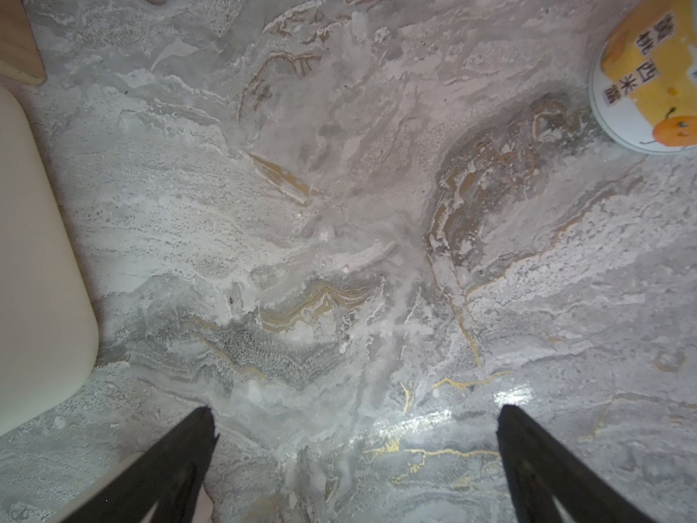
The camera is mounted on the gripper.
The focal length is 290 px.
Under 10 inches from the camera, the spot at pixel 573,321? Yep
Of the spot at pixel 629,209 and the spot at pixel 286,70, which sits deeper in the scene? spot at pixel 286,70
From where this photo was taken, how far away is the spot at pixel 485,62, in inches? Number only. 6.5
In this picture, how far from the camera is the spot at pixel 315,83, in inches? Number only. 7.3
Judging from the image, how far is the spot at pixel 286,70 from the spot at pixel 629,209, in inches? Number only. 8.4
Using depth, how far is the spot at pixel 485,62 from the spot at pixel 358,422, in inches? Number only. 8.6
